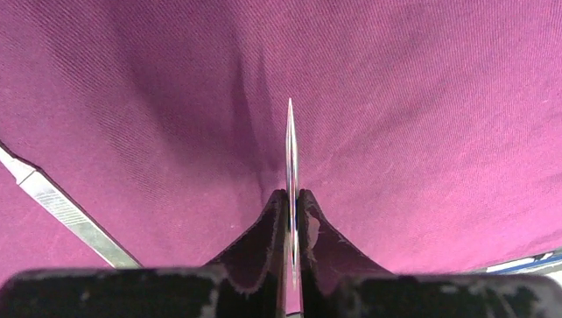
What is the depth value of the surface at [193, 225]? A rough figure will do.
17 cm.

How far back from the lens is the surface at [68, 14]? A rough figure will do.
9 cm.

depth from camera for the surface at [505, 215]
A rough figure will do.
24 cm.

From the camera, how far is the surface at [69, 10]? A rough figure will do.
8 cm.

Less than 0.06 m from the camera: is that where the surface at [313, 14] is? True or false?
False.

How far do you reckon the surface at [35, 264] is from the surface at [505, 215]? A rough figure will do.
26 cm.

